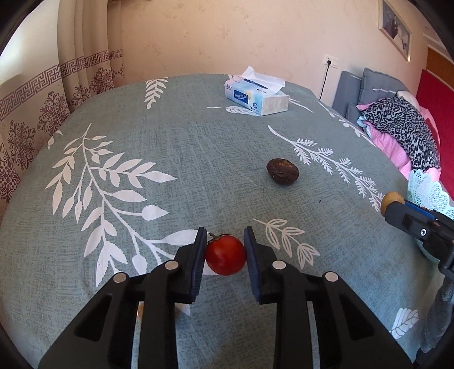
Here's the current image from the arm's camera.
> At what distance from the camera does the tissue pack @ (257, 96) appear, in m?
0.305 metres
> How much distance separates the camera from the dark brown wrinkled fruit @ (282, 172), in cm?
19.4 centimetres
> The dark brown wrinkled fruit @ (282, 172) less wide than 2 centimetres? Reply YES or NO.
NO
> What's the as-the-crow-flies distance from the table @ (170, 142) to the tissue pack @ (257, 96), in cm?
19.0 centimetres
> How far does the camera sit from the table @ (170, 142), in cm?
24.7 centimetres
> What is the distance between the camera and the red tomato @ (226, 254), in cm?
10.4 centimetres
